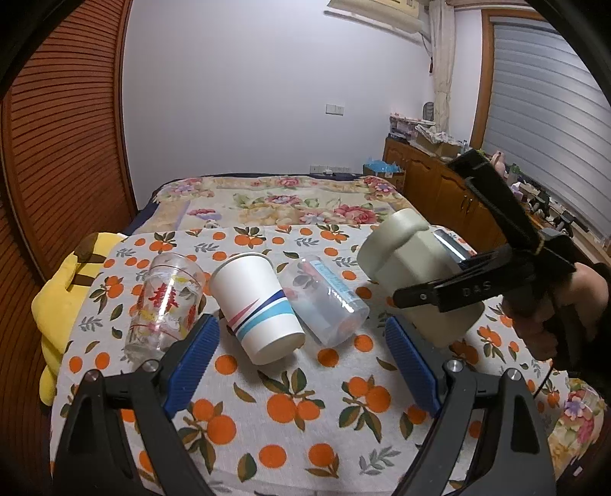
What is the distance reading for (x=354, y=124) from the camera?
195.5 centimetres

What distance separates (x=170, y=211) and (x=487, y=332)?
1.08m

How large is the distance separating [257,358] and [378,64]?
8.056 feet

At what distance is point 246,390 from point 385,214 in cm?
107.3

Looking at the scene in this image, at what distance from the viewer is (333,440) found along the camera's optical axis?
0.465ft

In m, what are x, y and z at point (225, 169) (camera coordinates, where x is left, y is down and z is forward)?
(0.707, -0.762, 1.953)

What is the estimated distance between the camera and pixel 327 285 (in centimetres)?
21.1

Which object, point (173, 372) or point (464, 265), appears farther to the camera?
point (464, 265)

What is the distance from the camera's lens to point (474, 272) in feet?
0.44

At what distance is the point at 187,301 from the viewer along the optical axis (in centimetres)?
18.7

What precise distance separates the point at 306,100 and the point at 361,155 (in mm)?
794

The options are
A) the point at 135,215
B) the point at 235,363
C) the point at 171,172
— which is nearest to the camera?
the point at 235,363

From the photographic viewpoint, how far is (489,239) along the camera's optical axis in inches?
44.36

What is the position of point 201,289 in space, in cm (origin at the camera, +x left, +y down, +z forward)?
(10.1, 3.5, 21.3)

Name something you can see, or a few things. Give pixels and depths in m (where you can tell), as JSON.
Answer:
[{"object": "printed glass", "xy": [164, 301]}, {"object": "clear labelled cup", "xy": [328, 301]}, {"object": "orange-print tablecloth", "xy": [306, 412], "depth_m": 0.161}, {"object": "yellow plush", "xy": [61, 298]}]

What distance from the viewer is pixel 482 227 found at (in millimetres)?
1175

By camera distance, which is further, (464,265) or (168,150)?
(168,150)

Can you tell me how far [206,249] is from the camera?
1.044 ft
